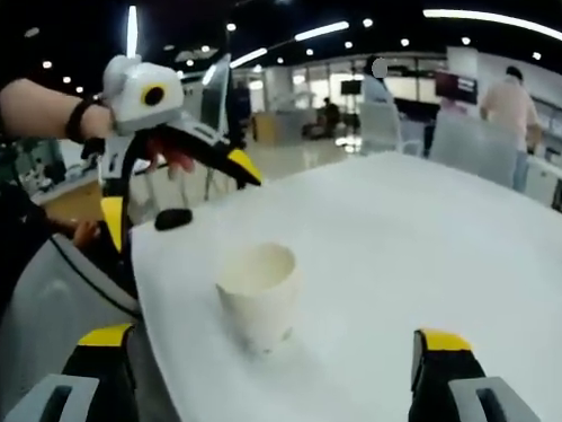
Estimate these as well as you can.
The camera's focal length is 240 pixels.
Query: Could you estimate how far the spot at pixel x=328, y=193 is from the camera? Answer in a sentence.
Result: I'd say 0.637 m.
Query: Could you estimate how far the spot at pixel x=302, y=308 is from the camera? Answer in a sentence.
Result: I'd say 0.288 m.
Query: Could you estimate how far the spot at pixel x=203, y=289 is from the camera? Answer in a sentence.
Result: I'd say 0.330 m.
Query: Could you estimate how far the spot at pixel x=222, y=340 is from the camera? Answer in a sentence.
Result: I'd say 0.247 m.
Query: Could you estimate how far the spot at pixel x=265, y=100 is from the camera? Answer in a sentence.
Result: I'd say 5.300 m.
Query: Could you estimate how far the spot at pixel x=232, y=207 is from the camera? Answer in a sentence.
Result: I'd say 0.595 m.
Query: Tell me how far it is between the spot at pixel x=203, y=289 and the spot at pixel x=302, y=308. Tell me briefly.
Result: approx 0.150 m
